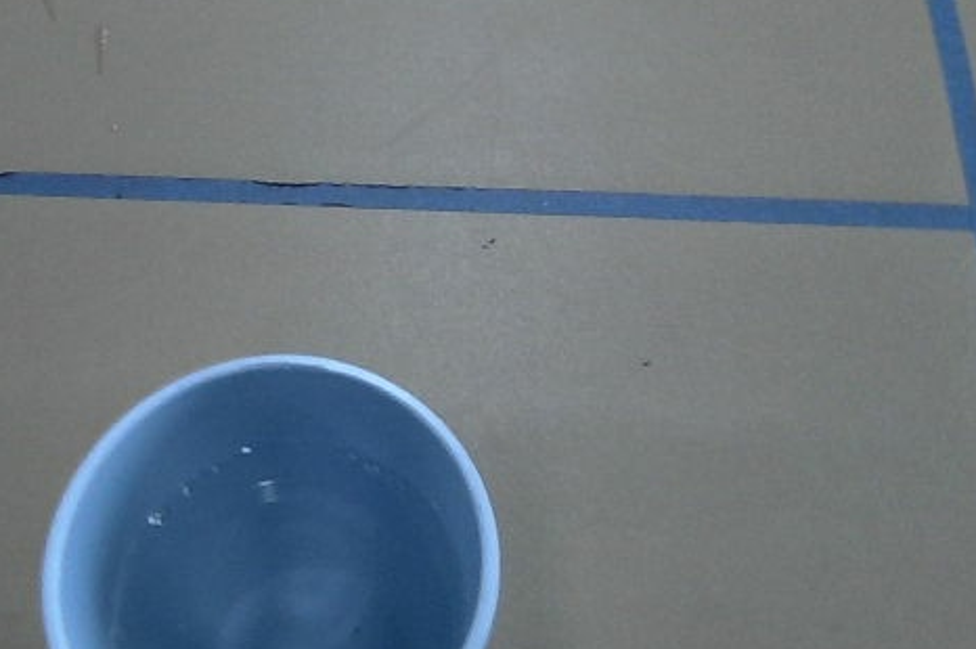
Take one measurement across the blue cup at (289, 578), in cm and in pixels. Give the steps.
Actual size ≈ 7.8 cm
Opposite edges: (42, 578), (497, 578)
Size in the image = 497 − 42 = 455 px
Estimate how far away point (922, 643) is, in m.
0.26
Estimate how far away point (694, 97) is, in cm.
34.0
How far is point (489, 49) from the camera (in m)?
0.35
